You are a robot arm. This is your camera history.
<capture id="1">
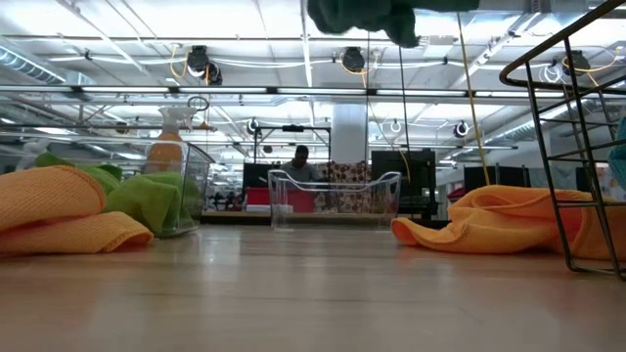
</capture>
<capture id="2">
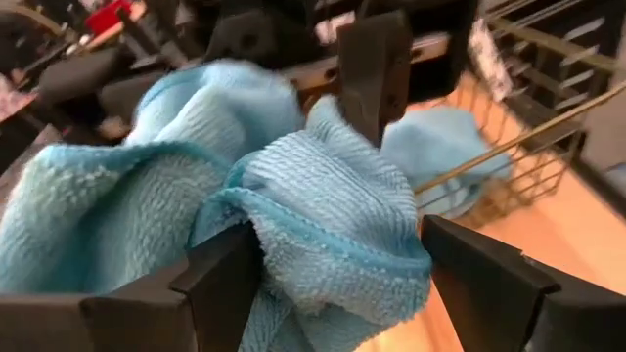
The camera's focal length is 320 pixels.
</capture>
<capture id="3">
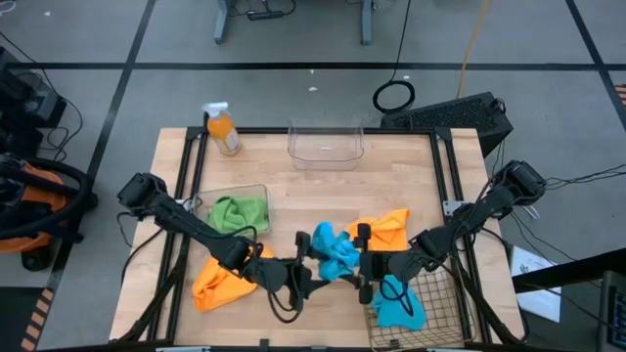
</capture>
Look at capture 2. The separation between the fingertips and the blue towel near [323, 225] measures 2.2cm.
